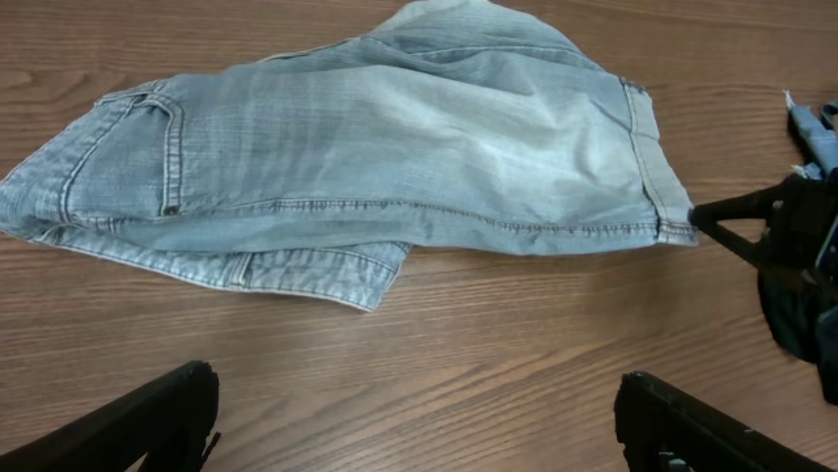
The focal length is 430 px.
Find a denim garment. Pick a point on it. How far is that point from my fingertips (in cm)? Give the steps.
Where the fingertips would meet: pixel (416, 387), depth ≈ 9.5 cm
Denim garment: pixel (440, 131), depth ≈ 34.5 cm
Forward = object depth − fingertip depth = 34.5 − 9.5 = 25.0 cm
Right of the fingertips ≈ 1.7 cm
Down from the fingertips ≈ -11.9 cm
Straight-line distance = √(forward² + right² + down²) = √(25.0² + 1.7² + (-11.9)²) = 27.7 cm
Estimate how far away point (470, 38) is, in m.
0.390
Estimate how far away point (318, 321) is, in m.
0.368
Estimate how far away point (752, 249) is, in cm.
29.7
